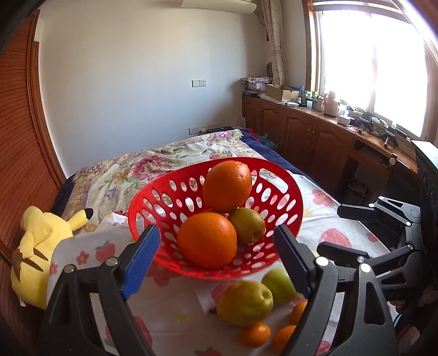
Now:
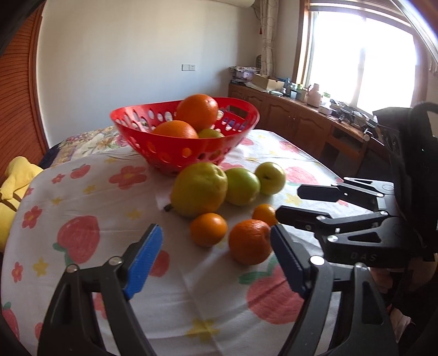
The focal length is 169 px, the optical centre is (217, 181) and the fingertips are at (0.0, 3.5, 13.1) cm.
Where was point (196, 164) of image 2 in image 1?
[244, 295]
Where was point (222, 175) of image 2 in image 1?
[269, 297]
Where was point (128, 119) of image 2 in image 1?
[149, 204]
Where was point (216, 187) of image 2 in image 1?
[263, 313]
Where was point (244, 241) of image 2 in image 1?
[285, 347]
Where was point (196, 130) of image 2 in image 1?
[230, 218]
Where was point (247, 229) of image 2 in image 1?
[287, 339]
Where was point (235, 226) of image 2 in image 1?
[277, 332]
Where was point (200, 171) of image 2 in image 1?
[249, 303]
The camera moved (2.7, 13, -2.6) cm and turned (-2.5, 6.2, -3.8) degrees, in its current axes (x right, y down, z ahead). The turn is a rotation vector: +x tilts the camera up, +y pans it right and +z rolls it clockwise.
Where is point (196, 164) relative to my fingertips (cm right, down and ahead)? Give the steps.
Match in image 1: (244, 295)
Lens distortion: too large to triangulate
Depth by eye ≈ 17.8 cm
Right of the camera = (x - centre x) * depth / focal length = (196 - 217) * 17.8 / 169 = -2.2 cm
Down from the camera = (y - centre y) * depth / focal length = (164 - 181) * 17.8 / 169 = -1.8 cm
From the fingertips = (right, down, depth) - fingertips = (-2.2, -1.8, 17.8) - (0.0, 3.5, 13.1) = (-2.2, -5.3, 4.7) cm
Between the fingers? no
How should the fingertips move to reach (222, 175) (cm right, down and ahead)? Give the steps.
Match in image 1: (269, 297)
Lens distortion: too large to triangulate
Depth by eye ≈ 18.1 cm
Right of the camera = (x - centre x) * depth / focal length = (222 - 217) * 18.1 / 169 = 0.5 cm
Down from the camera = (y - centre y) * depth / focal length = (175 - 181) * 18.1 / 169 = -0.6 cm
From the fingertips = (right, down, depth) - fingertips = (0.5, -0.6, 18.1) - (0.0, 3.5, 13.1) = (0.5, -4.1, 5.0) cm
Between the fingers? no
